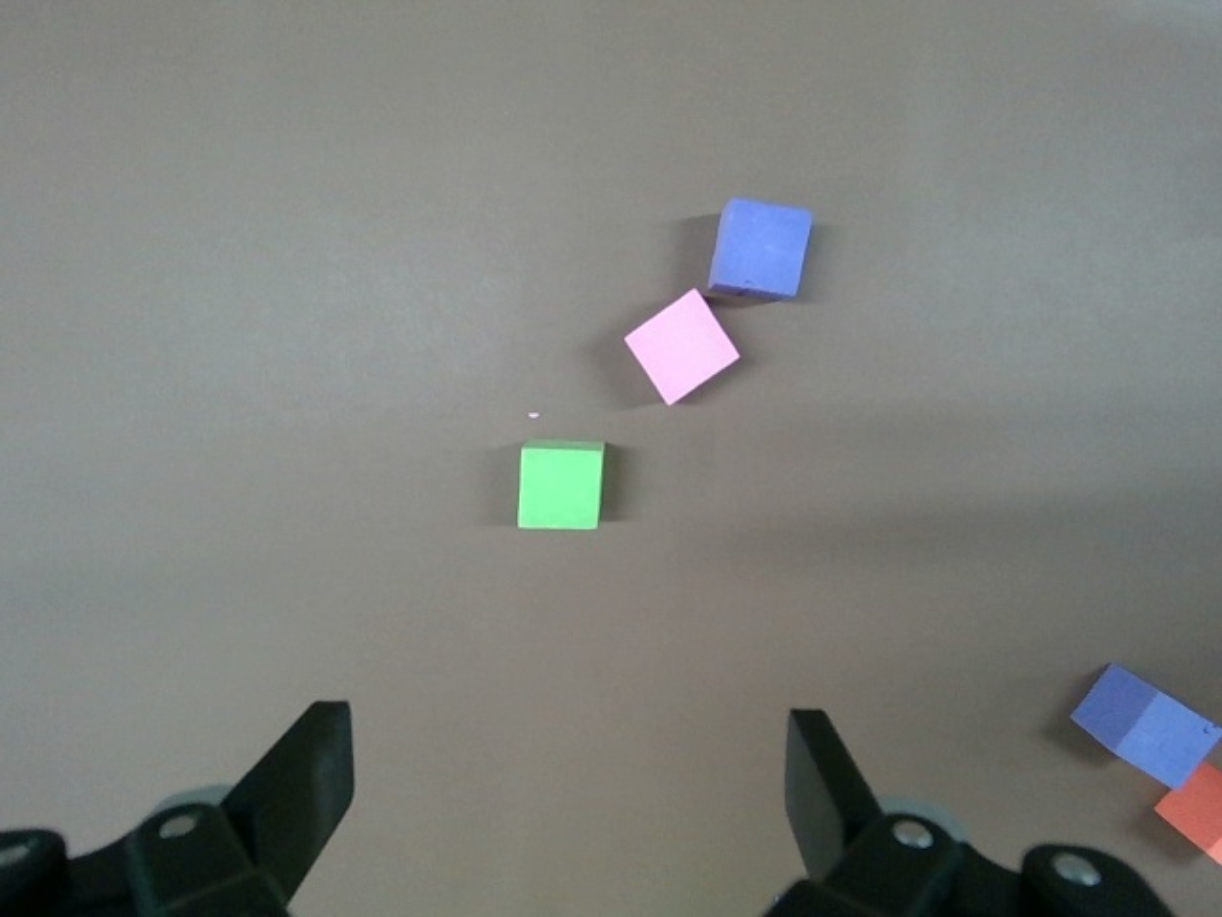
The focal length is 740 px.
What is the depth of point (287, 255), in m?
0.585
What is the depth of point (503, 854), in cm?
65.7
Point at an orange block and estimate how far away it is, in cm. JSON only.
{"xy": [1190, 807], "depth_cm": 61.4}
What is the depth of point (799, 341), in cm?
58.8
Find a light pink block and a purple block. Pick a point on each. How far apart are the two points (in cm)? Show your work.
Light pink block: at (680, 348), depth ≈ 53.0 cm
Purple block: at (1135, 721), depth ≈ 57.1 cm
Gap in the image plane ≈ 45.6 cm
Depth gap = 57.1 - 53.0 = 4.1 cm
Distance = √(gap in the image plane² + depth gap²) = √(45.6² + 4.1²) = 45.8 cm
